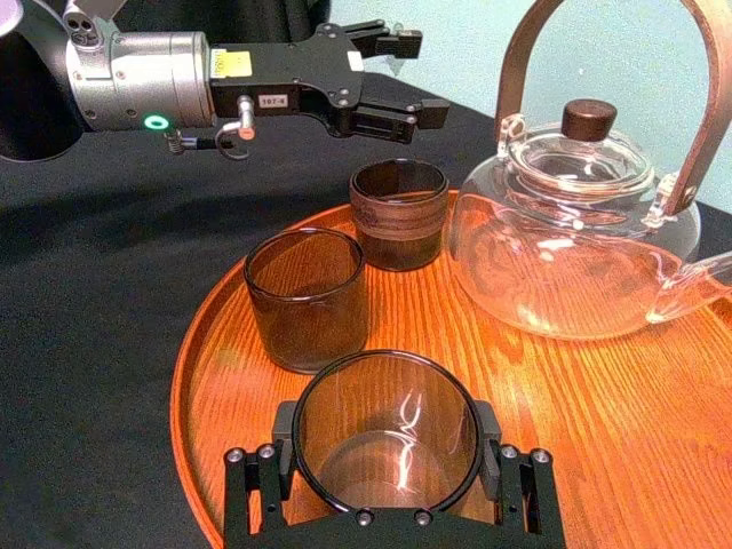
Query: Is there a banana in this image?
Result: No
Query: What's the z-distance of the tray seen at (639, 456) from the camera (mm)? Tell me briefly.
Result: 212 millimeters or so.
